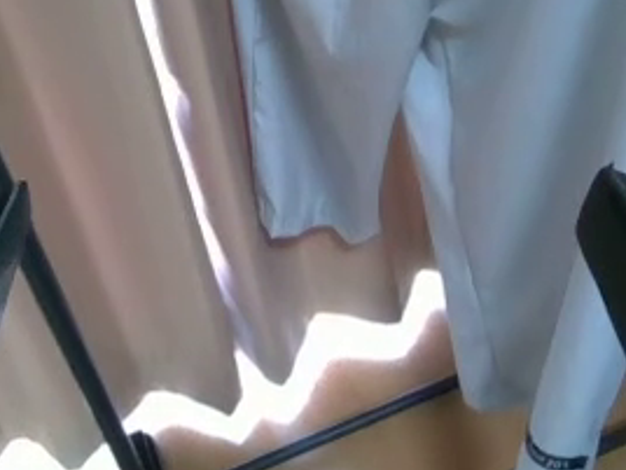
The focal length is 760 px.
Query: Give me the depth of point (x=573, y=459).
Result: 55.9 cm
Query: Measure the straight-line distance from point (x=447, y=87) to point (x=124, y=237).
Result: 36.6 cm
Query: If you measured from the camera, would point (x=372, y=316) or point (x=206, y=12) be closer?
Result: point (x=206, y=12)
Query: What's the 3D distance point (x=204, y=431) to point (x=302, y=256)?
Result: 28.8 cm
